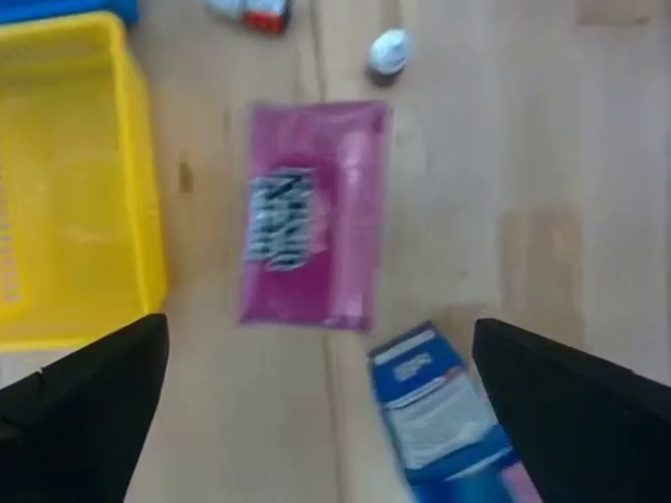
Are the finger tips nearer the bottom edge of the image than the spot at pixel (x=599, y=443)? No.
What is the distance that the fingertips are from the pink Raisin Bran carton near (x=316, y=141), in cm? roughly 5.7 cm
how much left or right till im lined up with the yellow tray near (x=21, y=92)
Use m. Approximately 0.161 m left.
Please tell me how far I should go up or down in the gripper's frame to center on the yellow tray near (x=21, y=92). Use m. Shift 0.055 m up.
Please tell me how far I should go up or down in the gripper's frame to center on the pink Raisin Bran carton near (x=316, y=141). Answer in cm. It's 4.2 cm up.
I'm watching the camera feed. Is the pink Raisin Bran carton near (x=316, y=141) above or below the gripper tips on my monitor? In the image, the pink Raisin Bran carton near (x=316, y=141) is above the gripper tips.
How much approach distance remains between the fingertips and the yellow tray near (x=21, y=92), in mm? 178 mm ahead.
